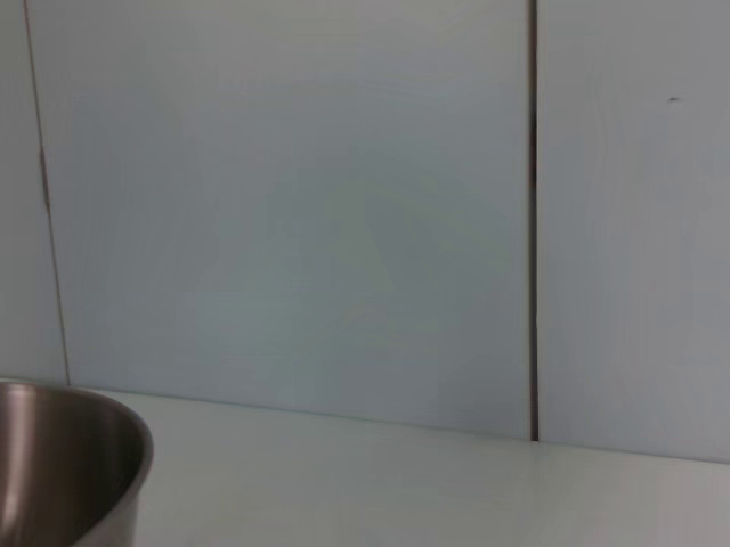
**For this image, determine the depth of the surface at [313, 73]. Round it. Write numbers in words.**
Forty-seven centimetres

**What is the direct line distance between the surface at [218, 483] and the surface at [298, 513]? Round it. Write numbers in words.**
Six centimetres

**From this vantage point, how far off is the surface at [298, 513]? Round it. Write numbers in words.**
Thirty-eight centimetres

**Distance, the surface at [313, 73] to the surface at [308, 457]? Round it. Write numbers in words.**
Twenty-six centimetres

